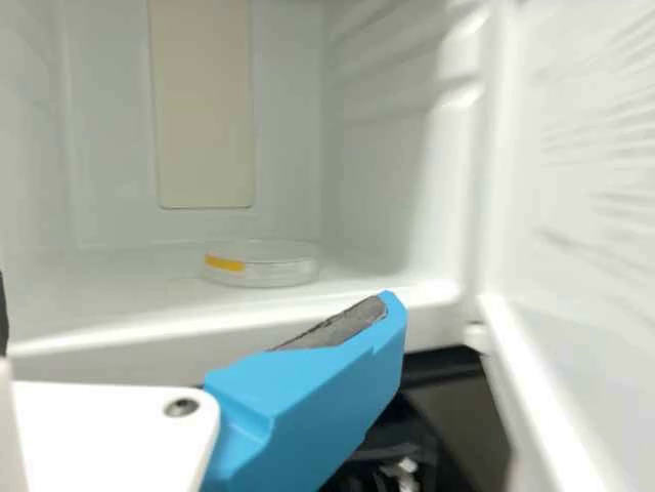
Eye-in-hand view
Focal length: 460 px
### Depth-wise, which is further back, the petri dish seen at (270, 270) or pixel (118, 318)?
petri dish seen at (270, 270)

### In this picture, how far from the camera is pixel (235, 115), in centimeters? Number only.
48.5

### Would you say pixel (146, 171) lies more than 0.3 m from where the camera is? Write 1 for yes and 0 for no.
1

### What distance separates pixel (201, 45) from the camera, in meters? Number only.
0.466

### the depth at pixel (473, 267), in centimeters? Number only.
30.8

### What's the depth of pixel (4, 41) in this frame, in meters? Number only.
0.333

